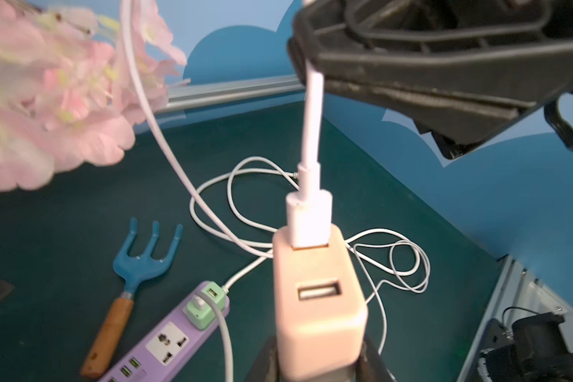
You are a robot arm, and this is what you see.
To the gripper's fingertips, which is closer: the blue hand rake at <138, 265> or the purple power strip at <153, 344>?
the purple power strip
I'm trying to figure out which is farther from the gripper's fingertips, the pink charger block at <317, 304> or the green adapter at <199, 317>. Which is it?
the green adapter
